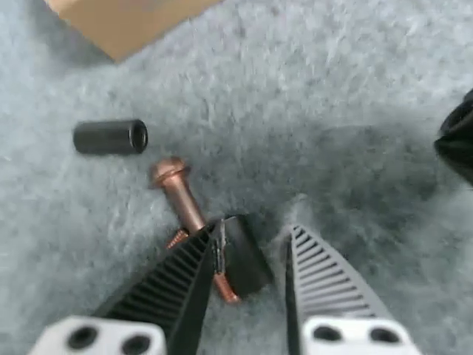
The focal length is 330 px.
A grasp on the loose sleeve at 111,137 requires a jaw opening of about 17 mm.
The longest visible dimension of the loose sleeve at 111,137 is 37 mm.
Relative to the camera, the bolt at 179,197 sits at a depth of 161 mm.
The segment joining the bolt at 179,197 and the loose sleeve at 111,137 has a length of 46 mm.
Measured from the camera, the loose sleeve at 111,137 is 167 mm away.
